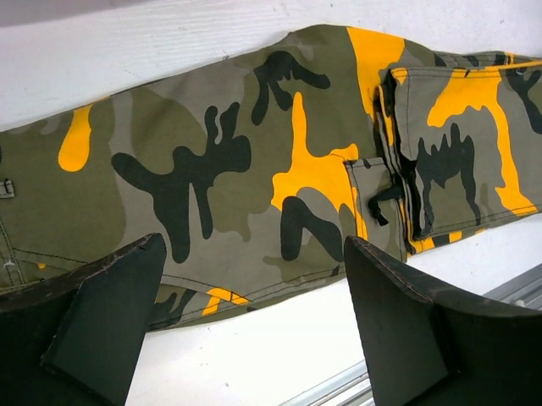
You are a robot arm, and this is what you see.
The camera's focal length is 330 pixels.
the point at (x=126, y=116) camera range:
24.6 cm
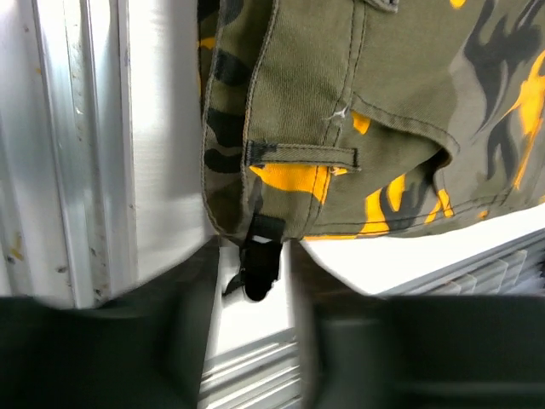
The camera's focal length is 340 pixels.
the point at (x=329, y=33) camera range:
12.6 cm
